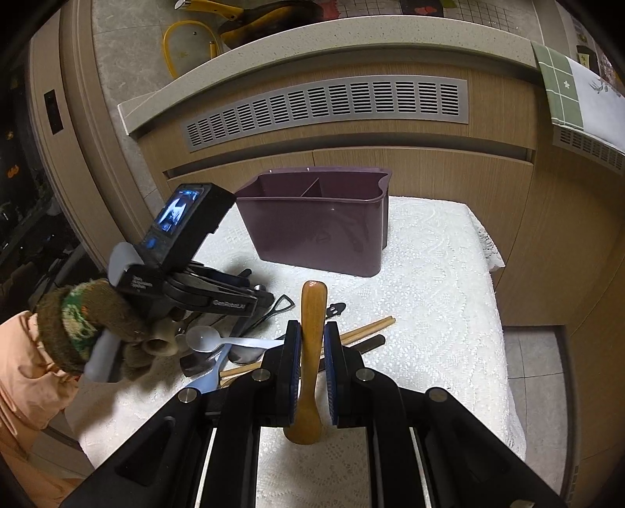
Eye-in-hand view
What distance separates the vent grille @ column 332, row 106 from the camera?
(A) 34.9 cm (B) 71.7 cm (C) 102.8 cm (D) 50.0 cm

A

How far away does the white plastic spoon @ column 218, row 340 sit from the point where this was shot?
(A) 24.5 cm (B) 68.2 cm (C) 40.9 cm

A

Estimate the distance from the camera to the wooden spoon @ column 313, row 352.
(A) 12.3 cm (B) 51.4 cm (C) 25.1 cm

A

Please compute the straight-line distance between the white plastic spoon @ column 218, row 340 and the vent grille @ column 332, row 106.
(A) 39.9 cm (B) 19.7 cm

A

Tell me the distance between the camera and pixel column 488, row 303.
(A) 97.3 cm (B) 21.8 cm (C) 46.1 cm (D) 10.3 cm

B

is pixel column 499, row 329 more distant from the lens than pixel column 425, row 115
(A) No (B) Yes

A

